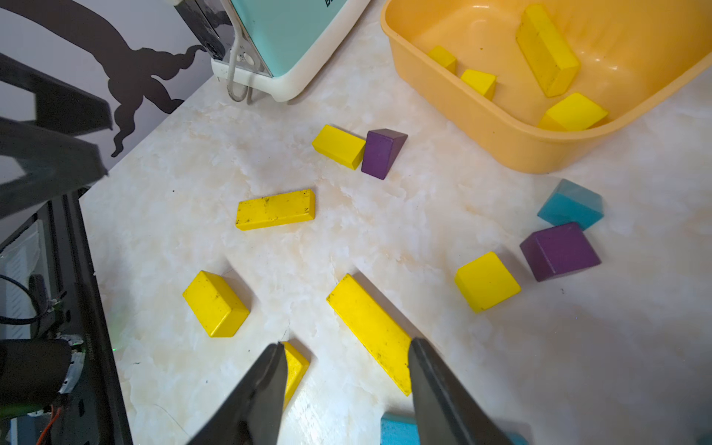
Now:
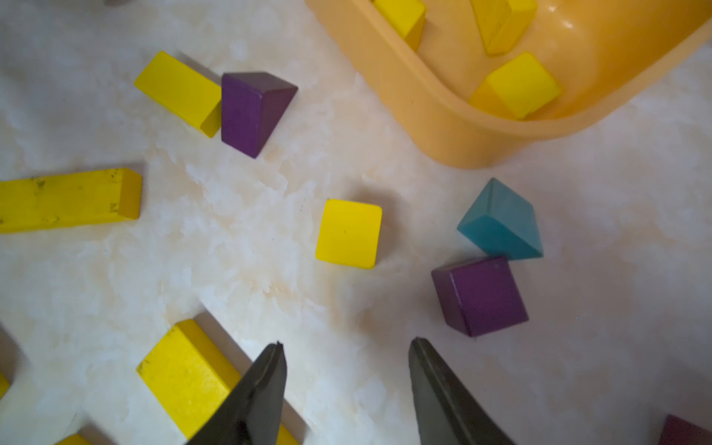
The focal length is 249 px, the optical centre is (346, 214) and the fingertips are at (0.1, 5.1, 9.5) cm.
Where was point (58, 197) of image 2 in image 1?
[276, 206]
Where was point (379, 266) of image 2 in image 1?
[478, 243]
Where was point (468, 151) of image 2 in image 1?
[538, 158]
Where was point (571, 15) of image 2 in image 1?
[616, 61]
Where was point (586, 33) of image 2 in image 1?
[631, 70]
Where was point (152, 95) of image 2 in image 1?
[321, 149]
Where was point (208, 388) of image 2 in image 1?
[370, 311]
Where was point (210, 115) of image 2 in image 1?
[357, 156]
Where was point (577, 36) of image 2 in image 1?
[624, 73]
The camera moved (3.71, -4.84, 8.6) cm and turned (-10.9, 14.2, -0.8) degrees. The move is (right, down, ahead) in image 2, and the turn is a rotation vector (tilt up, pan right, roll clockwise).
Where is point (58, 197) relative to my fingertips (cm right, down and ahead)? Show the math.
Match in image 1: (276, 206)
Lens distortion: small
Without the rotation = (276, 206) rotated by (10.9, -14.2, 0.8) degrees = (200, 152)
Disparity in x = 200 - 58 = 142 px
Pixels from centre = 200 - 346 = -146 px
Depth = (focal length * move right - pixels from centre * move ahead) / disparity = (249 * 3.71 - (-146) * 8.6) / 142 = (923.79 - (-1255.6)) / 142 = 2179.39 / 142 = 15.3 cm
Right of the camera ~ -17.8 cm
Down from the camera ~ -0.9 cm
Offset = (right, down, depth) - fingertips = (-17.8, -0.9, 15.3) - (0.1, 5.1, 9.5) = (-17.9, -6.0, 5.8) cm
Between the fingers? no
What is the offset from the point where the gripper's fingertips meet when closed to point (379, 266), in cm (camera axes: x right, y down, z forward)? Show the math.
Match in image 1: (478, 243)
Lens distortion: small
Without the rotation = (478, 243) rotated by (10.9, -14.2, 0.8) degrees = (406, 196)
Disparity in y = 196 - 266 = -70 px
Pixels from centre = 196 - 214 = -18 px
Depth = (focal length * move down - pixels from centre * move ahead) / disparity = (249 * (-4.84) - (-18) * 8.6) / (-70) = (-1205.16 - (-154.8)) / (-70) = -1050.36 / (-70) = 15.0 cm
Right of the camera ~ 2.0 cm
Down from the camera ~ 3.0 cm
Offset = (right, down, depth) - fingertips = (2.0, 3.0, 15.0) - (0.1, 5.1, 9.5) = (1.9, -2.1, 5.5) cm
Between the fingers? no
